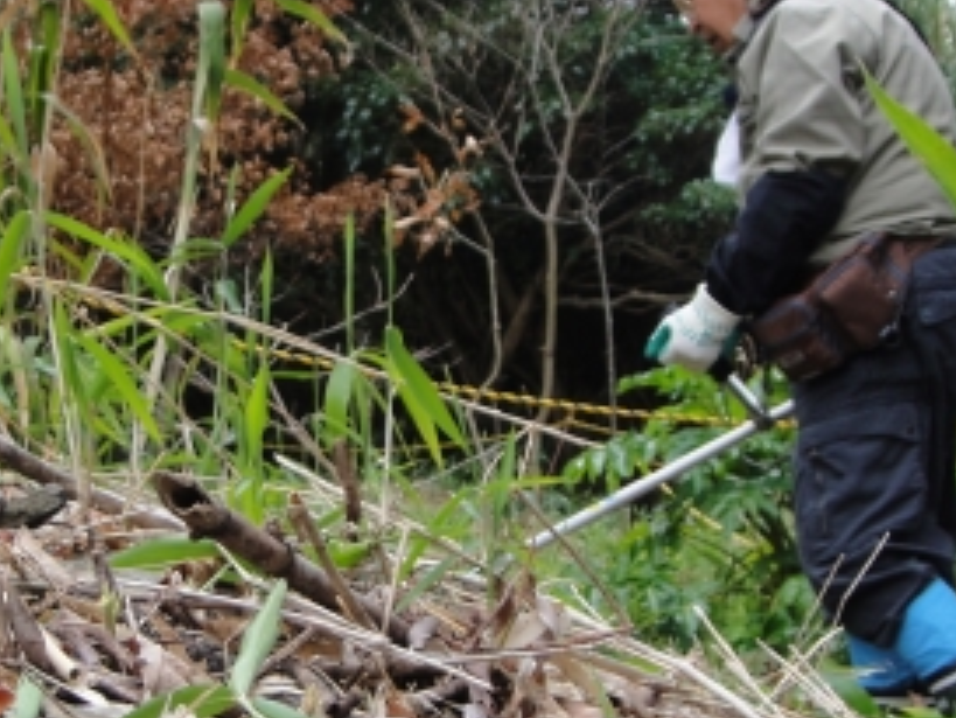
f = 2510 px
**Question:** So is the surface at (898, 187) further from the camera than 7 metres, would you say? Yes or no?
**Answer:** No

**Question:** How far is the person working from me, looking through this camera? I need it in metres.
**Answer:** 4.60 metres

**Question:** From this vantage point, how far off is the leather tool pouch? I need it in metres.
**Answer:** 4.61 metres

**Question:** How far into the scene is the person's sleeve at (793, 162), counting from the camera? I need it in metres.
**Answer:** 4.65 metres

